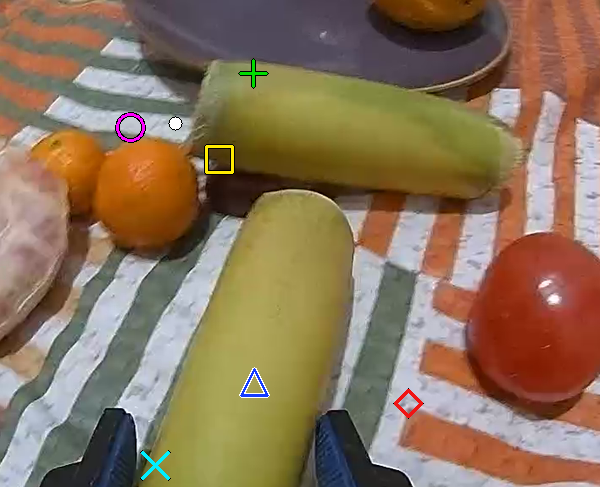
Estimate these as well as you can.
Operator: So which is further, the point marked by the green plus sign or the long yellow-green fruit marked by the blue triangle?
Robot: the point marked by the green plus sign
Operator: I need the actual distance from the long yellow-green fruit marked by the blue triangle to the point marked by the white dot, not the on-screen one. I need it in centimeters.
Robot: approx 13.5 cm
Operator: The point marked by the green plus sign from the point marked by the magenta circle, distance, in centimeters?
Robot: Approximately 7.9 cm.
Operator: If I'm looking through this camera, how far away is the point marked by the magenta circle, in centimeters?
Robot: The depth is 20.9 cm.
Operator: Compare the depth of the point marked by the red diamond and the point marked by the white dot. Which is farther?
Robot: It's the point marked by the white dot.
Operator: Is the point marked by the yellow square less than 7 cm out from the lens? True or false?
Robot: False
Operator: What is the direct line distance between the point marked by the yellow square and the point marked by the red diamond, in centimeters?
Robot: Straight line: 9.4 cm.
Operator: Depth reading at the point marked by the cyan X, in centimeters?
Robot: Close to 9.9 cm.
